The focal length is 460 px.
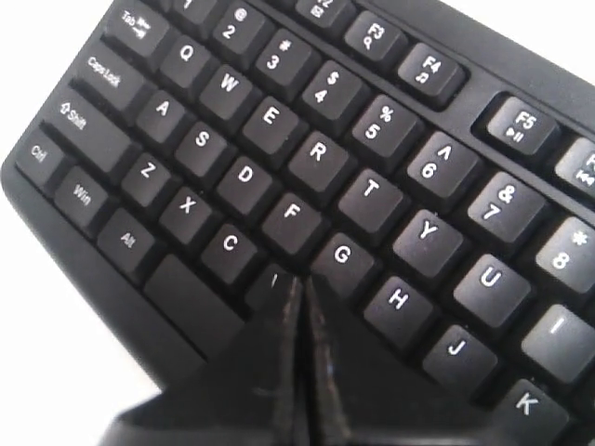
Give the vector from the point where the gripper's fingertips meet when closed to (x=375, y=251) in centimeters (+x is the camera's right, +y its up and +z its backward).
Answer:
(2.0, 2.1, -0.8)

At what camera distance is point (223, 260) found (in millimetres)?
138

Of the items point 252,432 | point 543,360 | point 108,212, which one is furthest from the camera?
point 108,212

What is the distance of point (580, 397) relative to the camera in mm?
109

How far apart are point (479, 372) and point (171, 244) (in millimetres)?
95

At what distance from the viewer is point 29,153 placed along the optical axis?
16.8 cm

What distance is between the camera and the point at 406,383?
0.221ft

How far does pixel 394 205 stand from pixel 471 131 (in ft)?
0.10

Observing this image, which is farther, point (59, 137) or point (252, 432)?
point (59, 137)

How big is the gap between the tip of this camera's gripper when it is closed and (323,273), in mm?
18

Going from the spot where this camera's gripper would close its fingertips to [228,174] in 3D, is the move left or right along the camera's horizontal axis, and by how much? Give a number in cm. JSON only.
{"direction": "left", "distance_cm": 2.3}

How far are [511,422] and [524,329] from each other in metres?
0.02

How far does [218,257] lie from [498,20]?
11.5 cm

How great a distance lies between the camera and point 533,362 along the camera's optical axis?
11.2cm

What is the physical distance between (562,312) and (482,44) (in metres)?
0.07

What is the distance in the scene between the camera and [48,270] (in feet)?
0.58

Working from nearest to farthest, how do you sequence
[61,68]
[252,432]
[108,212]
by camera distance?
[252,432] < [108,212] < [61,68]

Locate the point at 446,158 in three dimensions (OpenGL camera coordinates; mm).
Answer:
(40, 12, -123)

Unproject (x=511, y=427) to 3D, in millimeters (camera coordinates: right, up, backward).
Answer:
(51, -54, -111)

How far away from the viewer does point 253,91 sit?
0.467 ft

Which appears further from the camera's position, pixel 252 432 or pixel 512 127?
pixel 512 127

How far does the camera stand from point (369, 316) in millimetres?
124

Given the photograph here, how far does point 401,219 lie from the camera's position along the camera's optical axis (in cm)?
12.7

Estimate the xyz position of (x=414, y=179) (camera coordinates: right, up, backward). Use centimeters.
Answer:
(3.2, 0.7, -12.5)

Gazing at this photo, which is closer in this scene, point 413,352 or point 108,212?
point 413,352

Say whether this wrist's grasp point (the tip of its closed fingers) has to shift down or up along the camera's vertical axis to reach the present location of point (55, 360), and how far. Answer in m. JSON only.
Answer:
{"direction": "down", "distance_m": 0.024}

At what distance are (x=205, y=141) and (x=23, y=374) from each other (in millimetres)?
114
